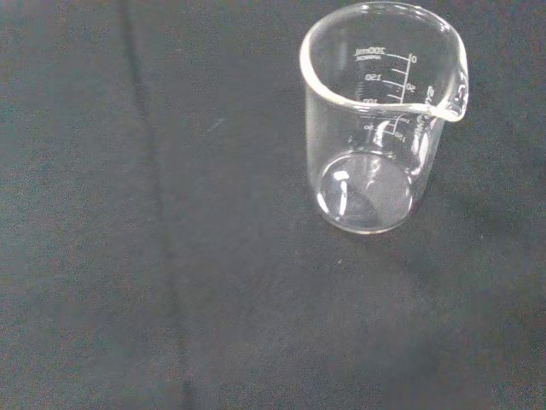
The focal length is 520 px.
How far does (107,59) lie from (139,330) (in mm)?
231

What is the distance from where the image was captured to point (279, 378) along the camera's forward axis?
10.32 inches

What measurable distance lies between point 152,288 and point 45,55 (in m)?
0.236

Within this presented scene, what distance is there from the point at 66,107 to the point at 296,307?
231mm

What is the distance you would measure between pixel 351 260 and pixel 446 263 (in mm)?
53

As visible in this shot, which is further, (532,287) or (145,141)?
(145,141)

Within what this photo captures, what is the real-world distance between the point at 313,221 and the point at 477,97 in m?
0.151

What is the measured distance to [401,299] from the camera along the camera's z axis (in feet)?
0.925

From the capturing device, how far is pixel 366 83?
0.286m

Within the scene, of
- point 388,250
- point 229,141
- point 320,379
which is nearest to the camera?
point 320,379

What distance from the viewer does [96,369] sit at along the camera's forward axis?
271 mm

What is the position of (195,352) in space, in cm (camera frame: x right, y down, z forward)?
(-4.1, 7.6, 27.3)

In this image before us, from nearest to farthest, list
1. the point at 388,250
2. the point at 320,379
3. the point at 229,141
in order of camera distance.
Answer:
the point at 320,379
the point at 388,250
the point at 229,141

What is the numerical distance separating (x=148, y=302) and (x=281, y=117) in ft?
0.513

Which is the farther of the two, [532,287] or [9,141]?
[9,141]

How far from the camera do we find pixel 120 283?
0.980 ft

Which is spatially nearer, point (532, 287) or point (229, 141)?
point (532, 287)

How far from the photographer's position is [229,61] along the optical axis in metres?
0.402

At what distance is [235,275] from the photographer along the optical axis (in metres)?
0.297

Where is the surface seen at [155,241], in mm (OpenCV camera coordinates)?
(-72, 21, 313)

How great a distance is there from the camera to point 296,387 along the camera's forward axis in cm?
25.9

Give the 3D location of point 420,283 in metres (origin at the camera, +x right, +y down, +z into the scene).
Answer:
(0.079, 0.042, 0.287)

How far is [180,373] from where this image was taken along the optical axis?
267mm
